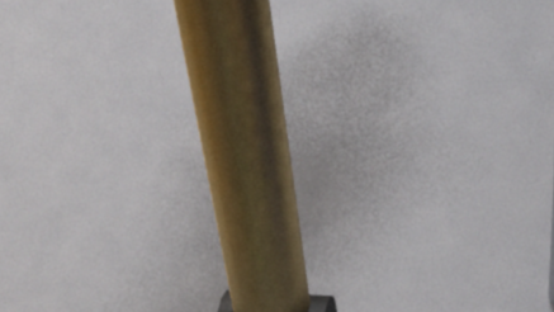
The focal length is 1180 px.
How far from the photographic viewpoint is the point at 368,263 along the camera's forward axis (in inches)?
32.19

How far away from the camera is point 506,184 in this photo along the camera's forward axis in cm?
85.8

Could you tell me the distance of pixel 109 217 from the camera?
2.902 feet

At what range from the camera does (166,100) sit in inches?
38.62

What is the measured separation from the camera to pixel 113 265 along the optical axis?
2.776 feet
